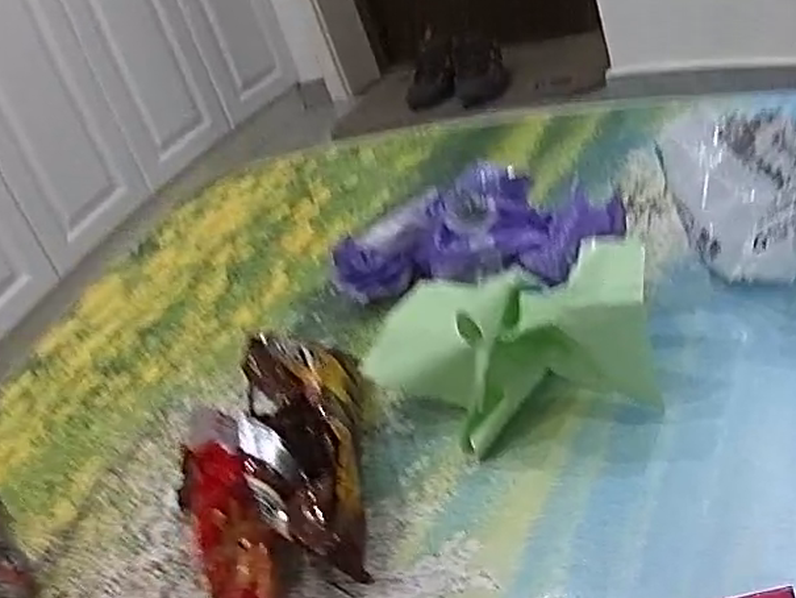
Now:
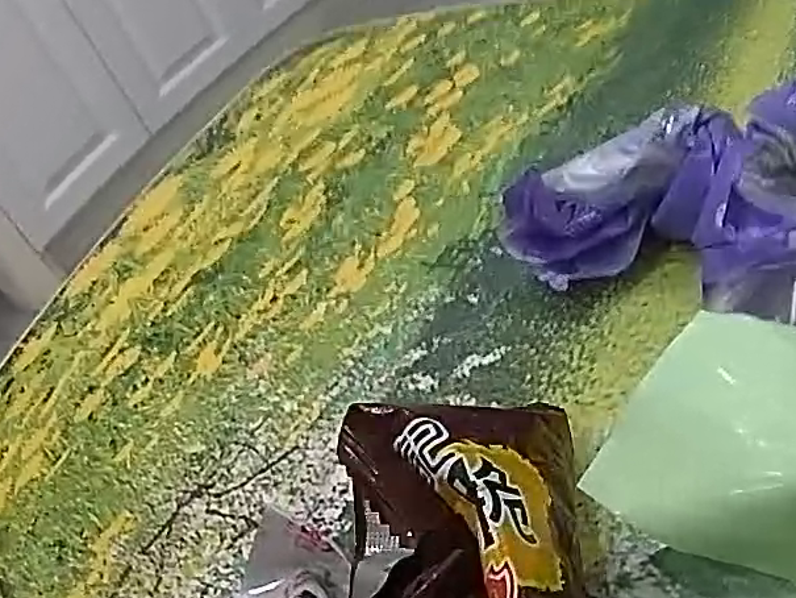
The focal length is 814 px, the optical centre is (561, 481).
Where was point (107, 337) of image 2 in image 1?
[74, 375]
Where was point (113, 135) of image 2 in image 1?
[26, 275]
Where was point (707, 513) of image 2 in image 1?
[417, 369]
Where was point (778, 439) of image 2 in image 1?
[443, 324]
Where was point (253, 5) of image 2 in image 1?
[151, 157]
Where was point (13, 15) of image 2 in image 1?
out of view
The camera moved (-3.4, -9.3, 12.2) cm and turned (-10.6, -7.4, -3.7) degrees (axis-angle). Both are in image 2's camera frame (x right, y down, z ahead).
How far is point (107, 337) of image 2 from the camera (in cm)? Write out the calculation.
Match in image 1: (74, 375)
Lens distortion: too large to triangulate
Estimated depth ~ 28.0 cm
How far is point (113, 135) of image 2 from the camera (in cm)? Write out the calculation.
Match in image 1: (26, 275)
Lens distortion: too large to triangulate
Estimated depth ~ 142.3 cm
